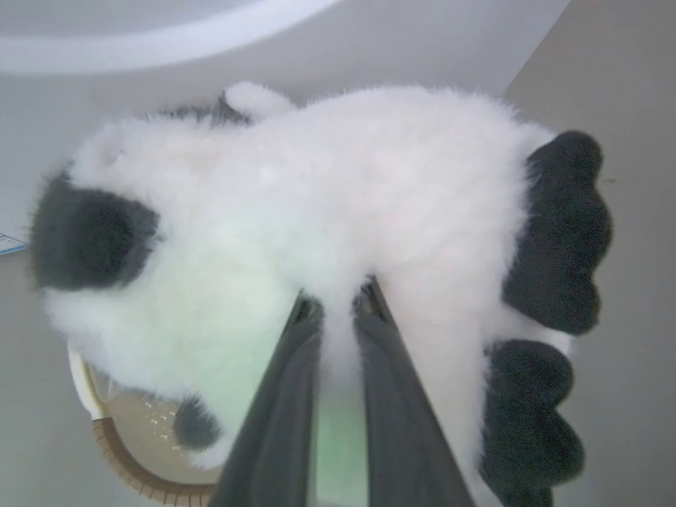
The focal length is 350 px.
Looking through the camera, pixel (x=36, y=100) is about 20 centimeters away.
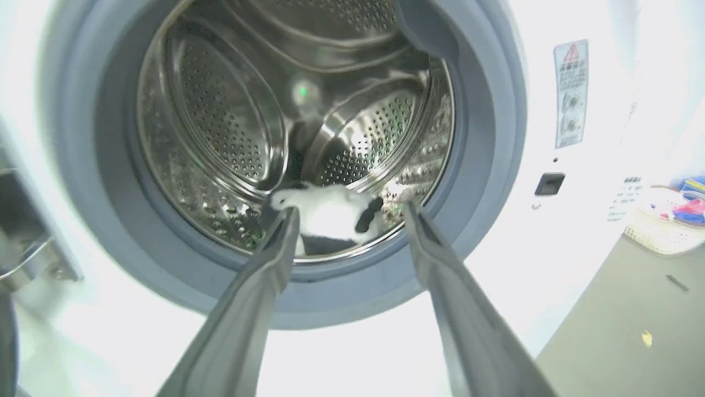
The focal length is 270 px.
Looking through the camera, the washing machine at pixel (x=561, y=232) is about 25 centimeters away.
